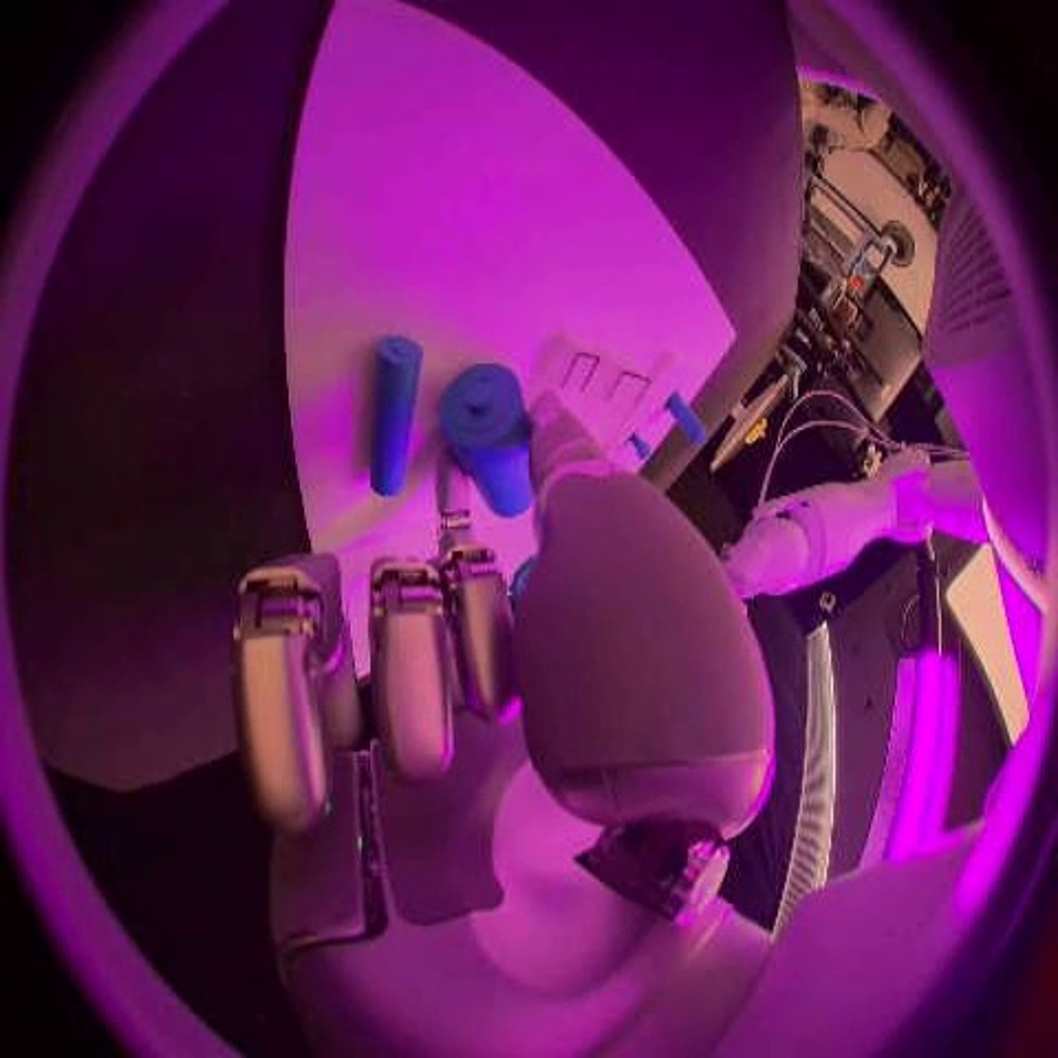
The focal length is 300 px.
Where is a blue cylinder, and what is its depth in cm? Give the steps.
Pixel: (393, 411)
Edges: (379, 494), (402, 337)
Size in pixels = √((402 − 379)² + (494 − 337)²) = 159 px
True size ≈ 4.8 cm
Distance = focal length × true size / size in pixels = 300 × 4.8 / 159 = 9.1 cm
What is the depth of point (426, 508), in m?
0.160
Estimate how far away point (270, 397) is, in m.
0.069
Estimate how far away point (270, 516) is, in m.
0.095
